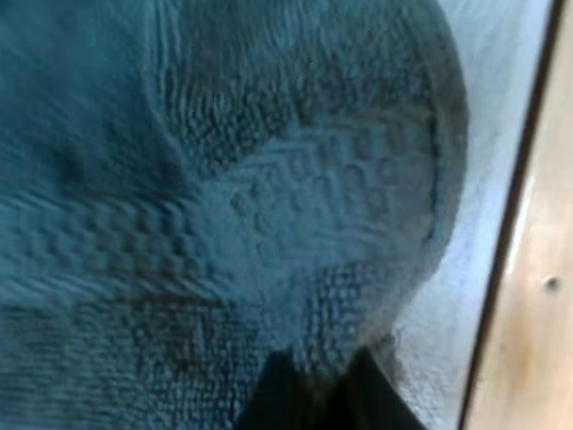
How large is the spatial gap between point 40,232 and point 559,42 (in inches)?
5.19

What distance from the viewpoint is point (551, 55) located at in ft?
0.509

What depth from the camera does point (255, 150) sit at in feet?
0.420

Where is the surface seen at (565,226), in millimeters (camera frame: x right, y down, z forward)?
(74, 3, 165)

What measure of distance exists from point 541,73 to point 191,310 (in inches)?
4.07

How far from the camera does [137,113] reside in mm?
136

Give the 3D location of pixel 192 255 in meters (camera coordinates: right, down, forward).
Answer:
(-0.021, 0.009, 0.136)

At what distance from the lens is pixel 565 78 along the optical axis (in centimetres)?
15.6

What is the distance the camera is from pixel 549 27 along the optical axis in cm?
15.3

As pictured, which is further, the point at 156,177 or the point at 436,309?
the point at 436,309

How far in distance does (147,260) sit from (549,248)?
0.346ft

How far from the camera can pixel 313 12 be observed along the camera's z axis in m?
0.124

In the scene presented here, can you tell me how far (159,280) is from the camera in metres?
0.137

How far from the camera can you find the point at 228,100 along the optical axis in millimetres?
129

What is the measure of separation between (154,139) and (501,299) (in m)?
0.101

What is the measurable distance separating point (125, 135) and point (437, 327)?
0.096 m

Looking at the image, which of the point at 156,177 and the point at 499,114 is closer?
the point at 156,177

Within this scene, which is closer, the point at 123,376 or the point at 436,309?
the point at 123,376

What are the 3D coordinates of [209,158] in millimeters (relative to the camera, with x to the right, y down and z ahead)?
(-16, -12, 131)

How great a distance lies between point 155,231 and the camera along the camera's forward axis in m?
0.136

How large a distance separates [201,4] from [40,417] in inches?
3.94
